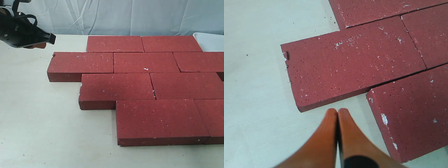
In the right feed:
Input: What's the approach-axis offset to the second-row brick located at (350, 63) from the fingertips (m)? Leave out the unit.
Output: 0.19
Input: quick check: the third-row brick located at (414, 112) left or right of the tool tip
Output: right
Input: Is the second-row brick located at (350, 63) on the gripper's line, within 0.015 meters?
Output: No
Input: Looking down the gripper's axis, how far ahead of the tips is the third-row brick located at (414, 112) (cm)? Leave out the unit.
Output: 14
